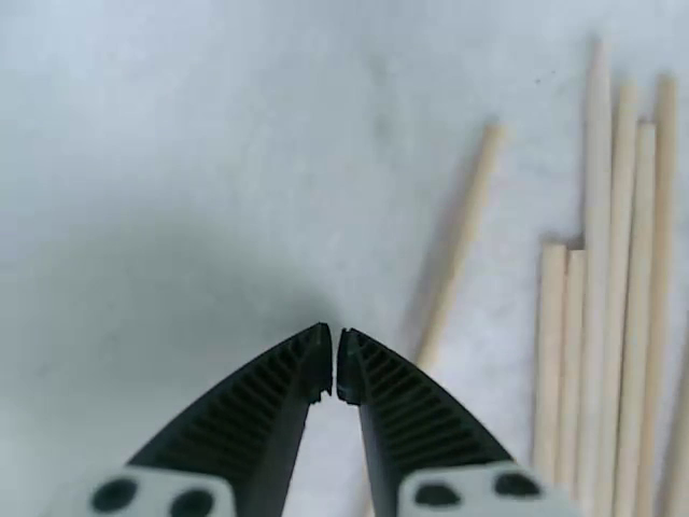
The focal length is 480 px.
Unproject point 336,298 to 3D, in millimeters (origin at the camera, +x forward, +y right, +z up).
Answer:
(142, -5, -12)

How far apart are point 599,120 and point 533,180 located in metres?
0.025

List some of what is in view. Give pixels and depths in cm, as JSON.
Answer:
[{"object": "white table", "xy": [194, 140], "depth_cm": 13.1}, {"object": "single wooden chopstick", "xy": [463, 232], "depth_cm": 14.5}]

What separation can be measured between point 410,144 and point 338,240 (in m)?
0.035

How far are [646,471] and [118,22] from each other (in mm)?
206

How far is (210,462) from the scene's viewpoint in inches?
3.33

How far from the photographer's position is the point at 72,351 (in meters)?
0.132

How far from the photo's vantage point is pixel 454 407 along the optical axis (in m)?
0.098

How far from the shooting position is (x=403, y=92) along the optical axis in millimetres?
138

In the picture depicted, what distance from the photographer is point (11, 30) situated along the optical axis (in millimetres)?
120

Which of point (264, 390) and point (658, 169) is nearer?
point (264, 390)

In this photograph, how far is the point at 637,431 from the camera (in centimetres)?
15.6

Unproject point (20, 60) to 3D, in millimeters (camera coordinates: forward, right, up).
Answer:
(122, -84, 50)

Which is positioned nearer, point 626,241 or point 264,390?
point 264,390

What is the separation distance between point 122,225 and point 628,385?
158 millimetres

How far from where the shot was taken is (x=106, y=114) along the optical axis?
4.98 inches

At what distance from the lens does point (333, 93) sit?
5.31 inches
